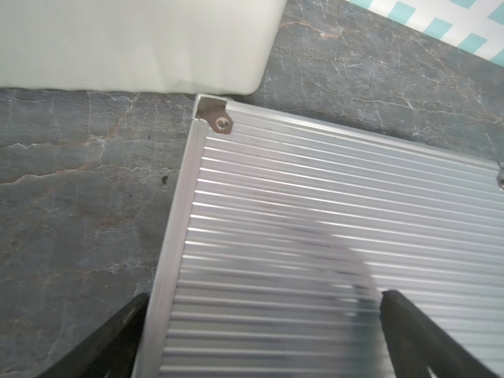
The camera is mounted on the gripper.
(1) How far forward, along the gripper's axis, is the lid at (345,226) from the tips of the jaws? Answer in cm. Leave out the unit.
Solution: 3.4
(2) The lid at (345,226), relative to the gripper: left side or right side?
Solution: right
